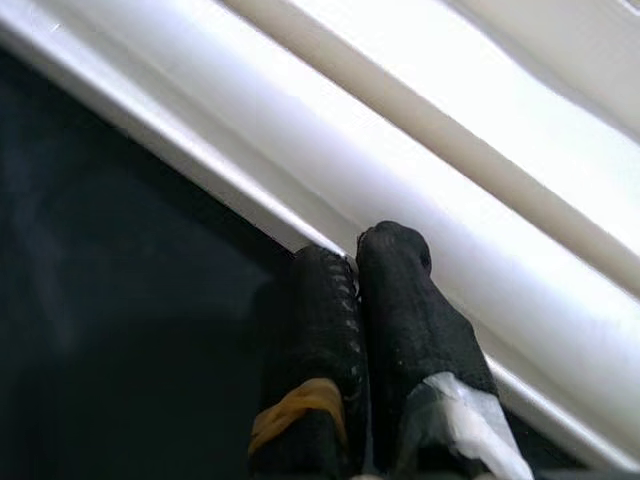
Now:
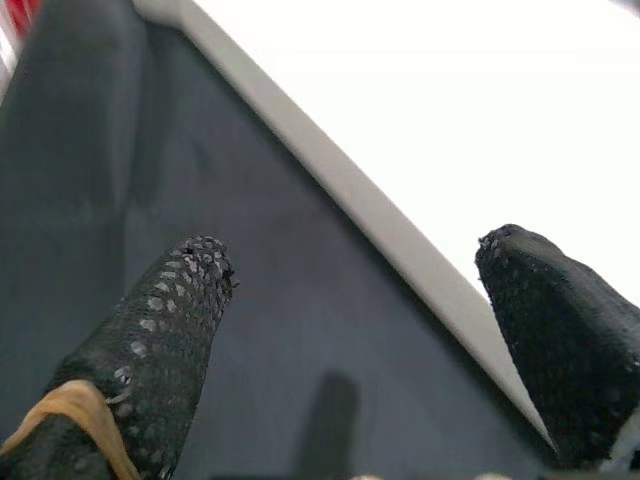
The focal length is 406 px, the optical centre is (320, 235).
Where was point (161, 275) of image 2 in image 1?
on the gripper
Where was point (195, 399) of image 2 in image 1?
on the gripper
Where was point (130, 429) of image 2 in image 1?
on the gripper
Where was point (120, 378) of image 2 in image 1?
on the gripper
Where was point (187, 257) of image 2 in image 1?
on the gripper
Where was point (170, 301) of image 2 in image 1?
on the gripper
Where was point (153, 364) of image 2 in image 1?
on the gripper
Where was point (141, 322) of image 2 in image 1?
on the gripper
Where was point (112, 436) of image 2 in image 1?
on the gripper
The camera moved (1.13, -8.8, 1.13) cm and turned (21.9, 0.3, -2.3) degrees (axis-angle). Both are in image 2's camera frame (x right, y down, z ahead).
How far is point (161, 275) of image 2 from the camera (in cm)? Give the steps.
In image 1: it moves with the camera, so can't triangulate
Depth ≈ 7.6 cm
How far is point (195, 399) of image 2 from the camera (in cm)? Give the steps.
In image 1: it moves with the camera, so can't triangulate
Depth ≈ 7.3 cm
